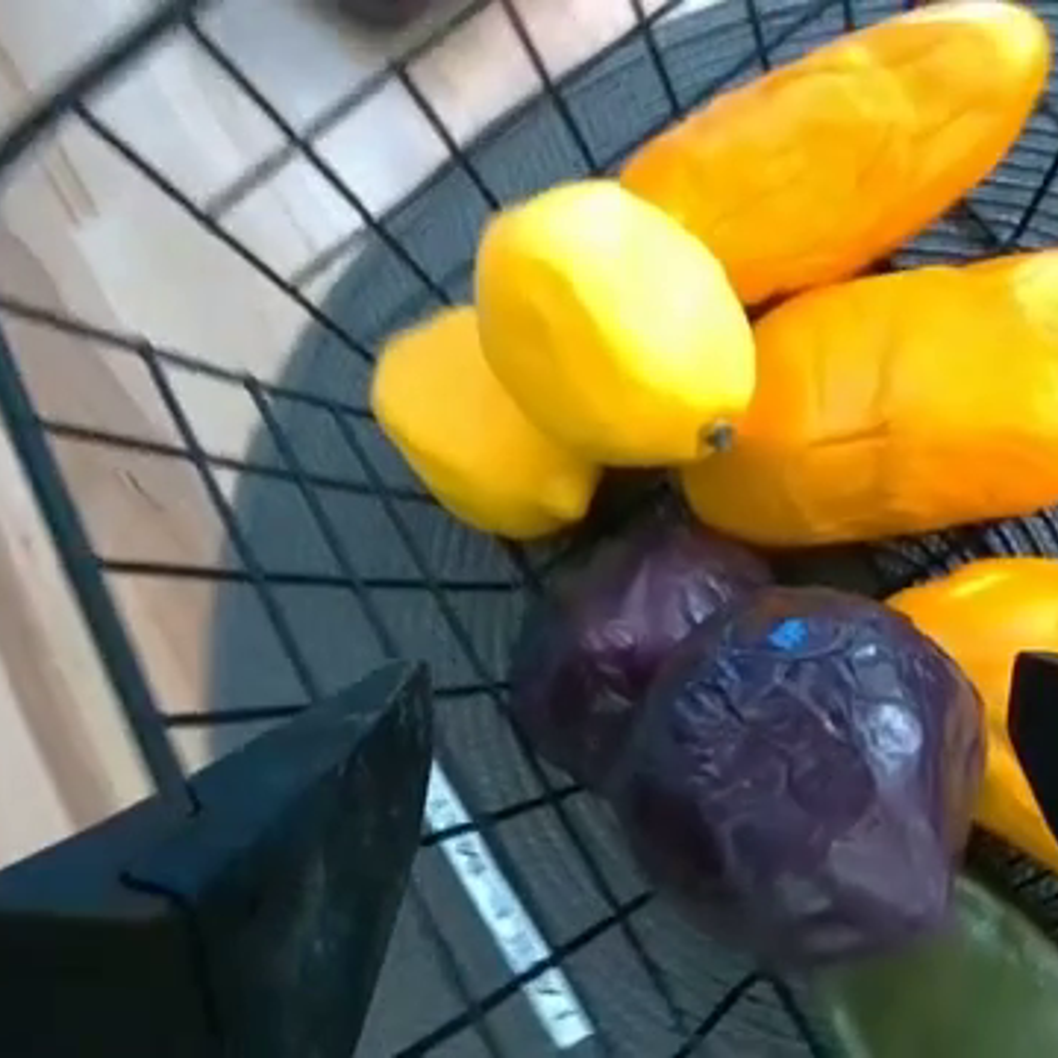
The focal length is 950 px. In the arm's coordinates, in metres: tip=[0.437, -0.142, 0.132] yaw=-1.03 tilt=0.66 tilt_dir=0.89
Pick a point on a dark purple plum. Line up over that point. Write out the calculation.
Dark purple plum: at (792, 794)
Going straight down, the gripper lands at: (773, 717)
Gap right in the image ~ 0.002 m
Gap up in the image ~ -0.012 m
Image right, in the arm's axes = (cos(yaw), sin(yaw)) = (cos(-1.03), sin(-1.03)) = (0.515, -0.857)
Image up, in the arm's axes = (-sin(yaw), cos(yaw)) = (0.857, 0.515)
Move = gap right * image right + gap up * image up = 0.002 * (0.515, -0.857) + (-0.012) * (0.857, 0.515) = (-0.009, -0.008) m
Goal = tip + move = (0.437, -0.142) + (-0.009, -0.008) = (0.428, -0.150) m
Length of the move = sqrt((-0.009)**2 + (-0.008)**2) = 0.012 m
Lined up already (within 0.02 m)? 0.012 < 0.02, so yes
